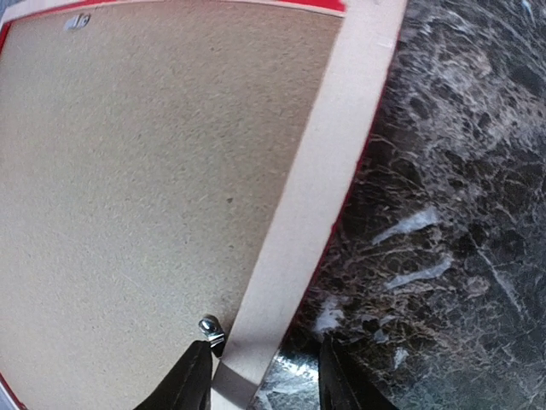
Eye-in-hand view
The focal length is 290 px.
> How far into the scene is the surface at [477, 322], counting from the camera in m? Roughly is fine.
0.08m
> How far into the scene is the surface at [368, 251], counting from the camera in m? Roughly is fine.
0.09m
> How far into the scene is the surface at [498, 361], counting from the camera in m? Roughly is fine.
0.07m
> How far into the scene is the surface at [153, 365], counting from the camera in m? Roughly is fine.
0.11m
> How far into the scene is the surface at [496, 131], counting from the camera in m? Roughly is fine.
0.07m
